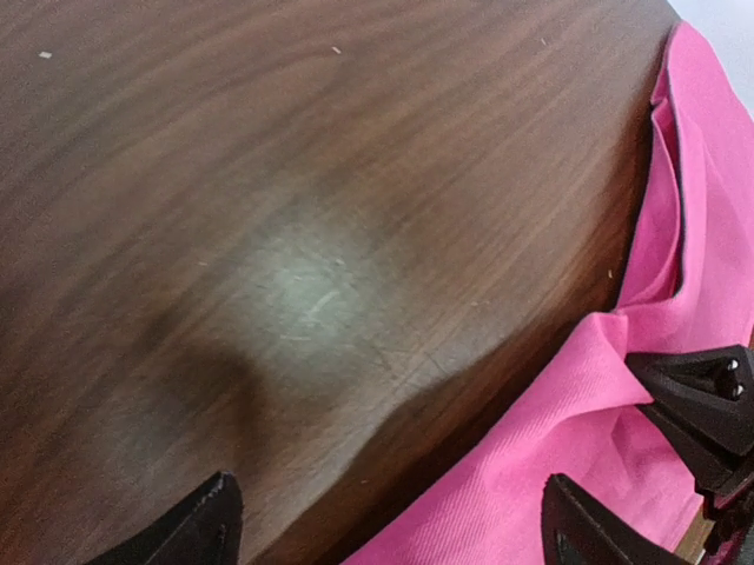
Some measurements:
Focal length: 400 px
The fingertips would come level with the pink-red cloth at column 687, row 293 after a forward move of 100 mm.
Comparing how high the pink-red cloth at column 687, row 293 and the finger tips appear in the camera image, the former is higher.
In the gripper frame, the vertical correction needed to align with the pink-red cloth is 14 mm up.
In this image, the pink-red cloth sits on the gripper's right.
